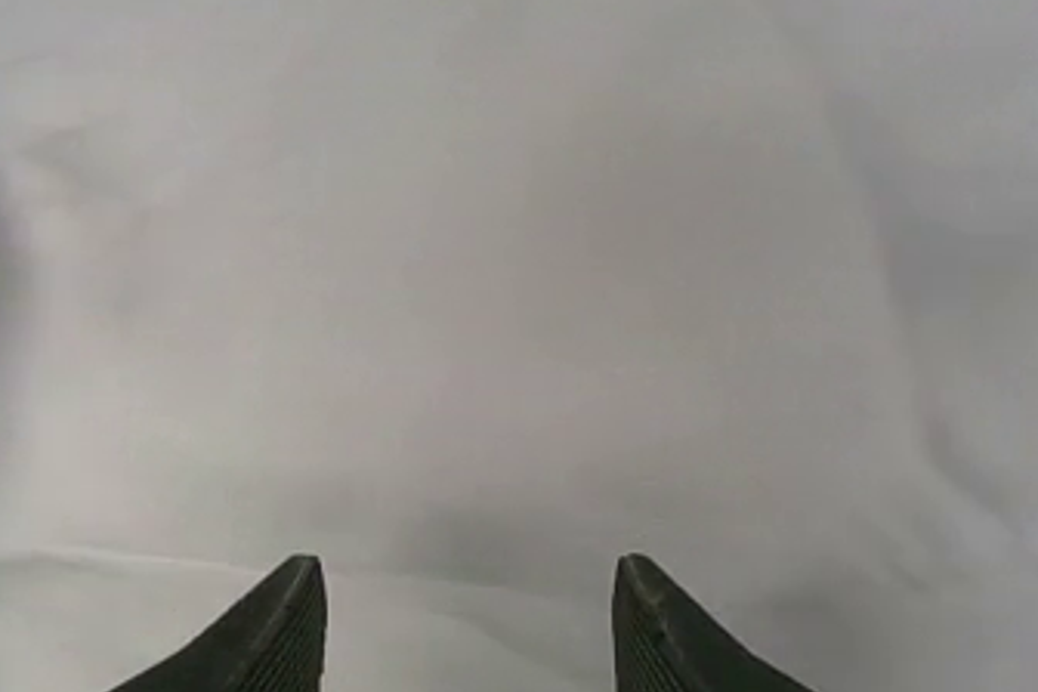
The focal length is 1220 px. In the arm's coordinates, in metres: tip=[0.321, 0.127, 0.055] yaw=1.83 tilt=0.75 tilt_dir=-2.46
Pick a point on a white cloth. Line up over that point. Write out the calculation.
White cloth: at (109, 143)
Spot straight below the gripper: (577, 493)
Offset right in the image ≈ -0.084 m
Offset up in the image ≈ 0.054 m
Image right, in the arm's axes = (cos(yaw), sin(yaw)) = (cos(1.83), sin(1.83)) = (-0.256, 0.967)
Image up, in the arm's axes = (-sin(yaw), cos(yaw)) = (-0.967, -0.256)
Move = offset right * image right + offset up * image up = -0.084 * (-0.256, 0.967) + 0.054 * (-0.967, -0.256) = (-0.031, -0.095) m
New position = tip + move = (0.321, 0.127) + (-0.031, -0.095) = (0.290, 0.032) m
Length of the move = sqrt((-0.031)^2 + (-0.095)^2) = 0.100 m
Lined up before moving (within 0.02 m)? 0.100 >= 0.02, so no
